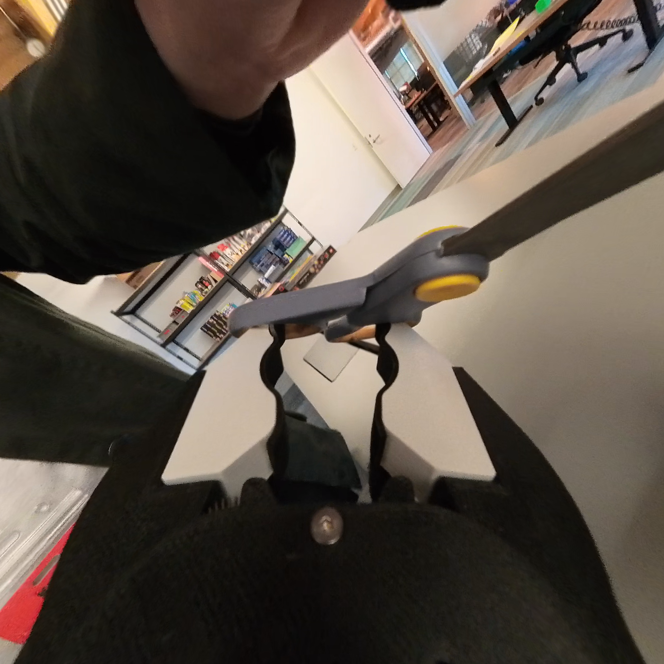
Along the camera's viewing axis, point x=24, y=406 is 12 centimeters out.
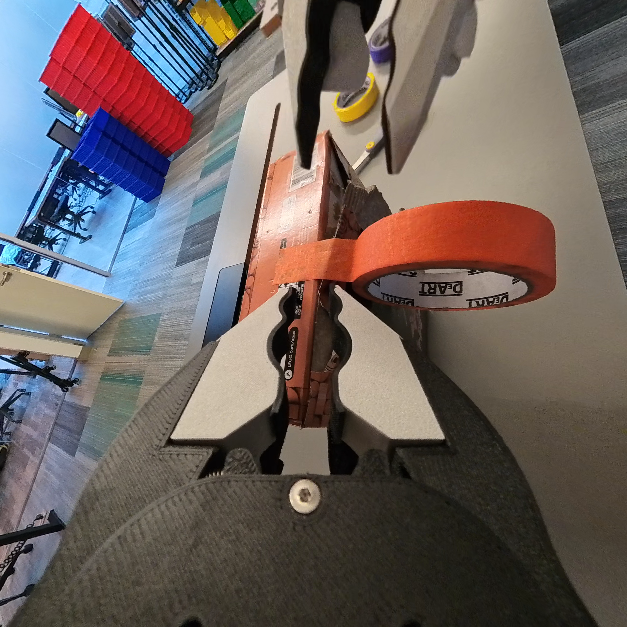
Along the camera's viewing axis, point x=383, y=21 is 62 centimeters out.
